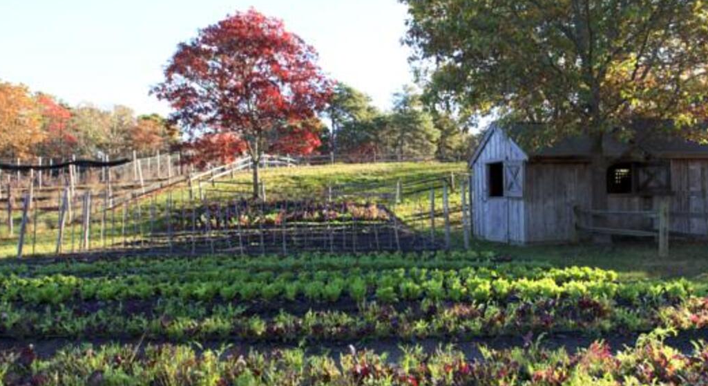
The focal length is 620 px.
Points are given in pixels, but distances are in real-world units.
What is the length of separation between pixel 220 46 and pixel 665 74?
16447mm

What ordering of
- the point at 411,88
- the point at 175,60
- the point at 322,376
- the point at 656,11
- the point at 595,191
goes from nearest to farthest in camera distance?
the point at 322,376
the point at 656,11
the point at 595,191
the point at 175,60
the point at 411,88

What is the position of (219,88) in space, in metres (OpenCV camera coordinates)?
(-5.13, -4.02, 24.37)

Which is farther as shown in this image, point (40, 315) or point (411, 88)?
point (411, 88)

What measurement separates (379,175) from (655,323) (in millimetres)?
29336

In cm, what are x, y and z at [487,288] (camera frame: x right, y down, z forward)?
(168, 120, 763)

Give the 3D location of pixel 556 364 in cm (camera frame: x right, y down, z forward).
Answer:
(160, 135, 476)

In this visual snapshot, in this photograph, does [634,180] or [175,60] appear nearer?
[634,180]

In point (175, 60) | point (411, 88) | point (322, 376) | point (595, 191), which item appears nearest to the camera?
point (322, 376)

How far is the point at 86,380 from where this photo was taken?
4971 mm

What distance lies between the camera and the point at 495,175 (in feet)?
60.7

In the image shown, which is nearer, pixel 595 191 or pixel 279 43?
pixel 595 191

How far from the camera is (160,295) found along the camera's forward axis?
910 cm

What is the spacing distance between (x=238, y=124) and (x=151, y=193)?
20.0ft

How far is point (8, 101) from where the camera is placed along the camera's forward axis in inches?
1704

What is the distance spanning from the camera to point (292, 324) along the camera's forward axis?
6.73 m

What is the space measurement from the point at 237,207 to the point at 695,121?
481 inches

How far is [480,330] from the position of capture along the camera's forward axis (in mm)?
6433

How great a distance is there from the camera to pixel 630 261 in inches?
497

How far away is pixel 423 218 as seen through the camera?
2330 cm

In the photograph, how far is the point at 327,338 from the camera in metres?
6.61

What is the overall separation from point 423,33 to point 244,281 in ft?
35.2

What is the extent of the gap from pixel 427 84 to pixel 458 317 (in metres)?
10.7
